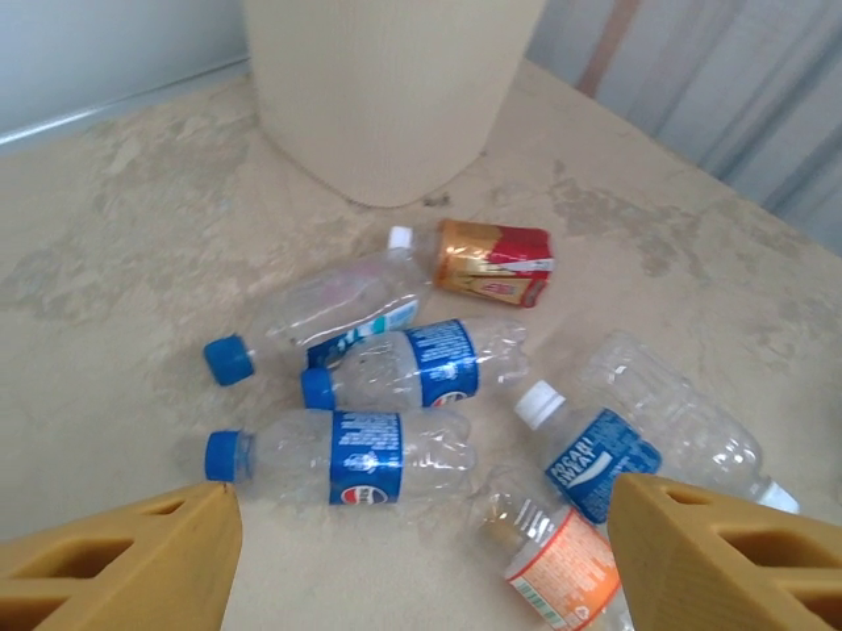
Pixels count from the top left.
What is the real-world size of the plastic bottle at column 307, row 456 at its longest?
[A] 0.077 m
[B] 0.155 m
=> B
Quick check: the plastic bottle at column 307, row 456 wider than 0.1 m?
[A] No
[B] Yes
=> A
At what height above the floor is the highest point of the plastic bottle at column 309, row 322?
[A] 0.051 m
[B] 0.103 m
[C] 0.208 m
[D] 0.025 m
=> A
